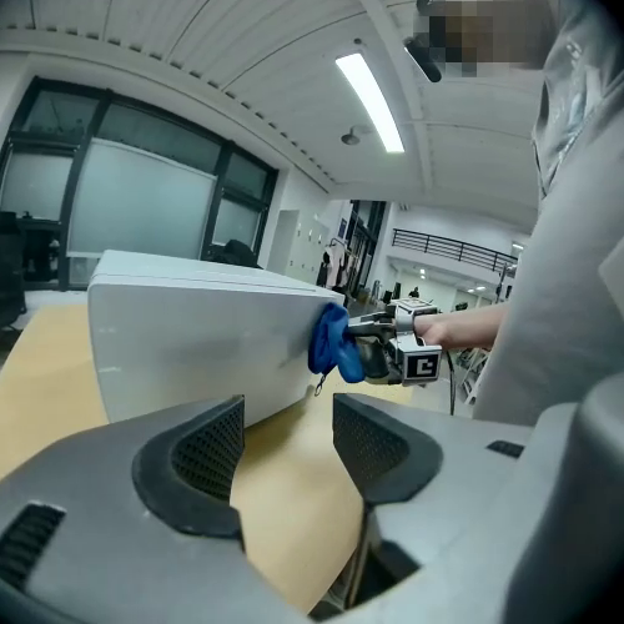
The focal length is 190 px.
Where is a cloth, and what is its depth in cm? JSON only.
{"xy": [330, 341], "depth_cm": 31.7}
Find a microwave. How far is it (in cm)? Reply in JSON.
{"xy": [201, 333], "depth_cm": 17.9}
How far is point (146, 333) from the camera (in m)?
0.14
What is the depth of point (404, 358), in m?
0.23
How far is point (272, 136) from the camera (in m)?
2.23
